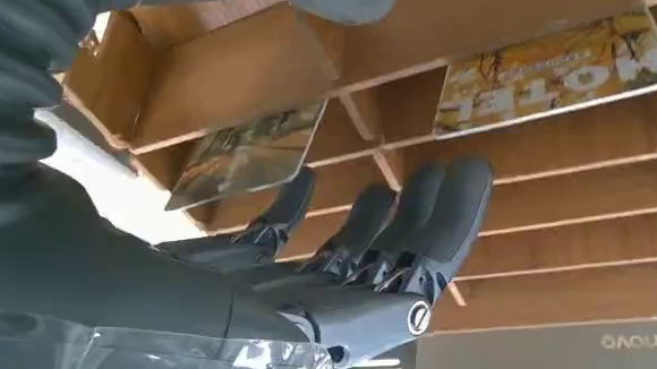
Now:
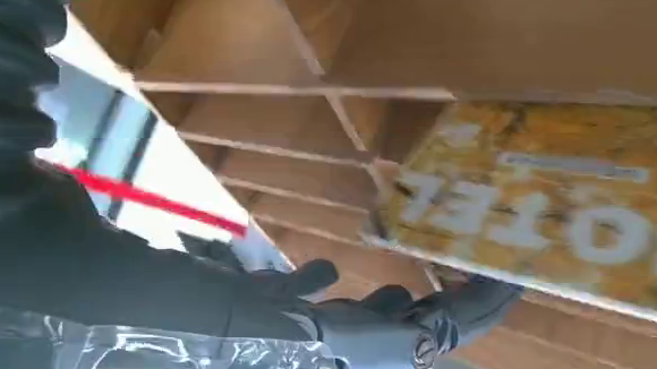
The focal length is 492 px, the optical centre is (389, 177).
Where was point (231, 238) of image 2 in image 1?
out of view
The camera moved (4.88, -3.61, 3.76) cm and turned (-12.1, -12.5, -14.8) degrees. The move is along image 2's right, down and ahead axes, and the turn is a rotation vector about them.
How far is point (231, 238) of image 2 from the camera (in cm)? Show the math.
Same point in image 1: out of view, so can't triangulate
Estimated depth ≈ 161.0 cm
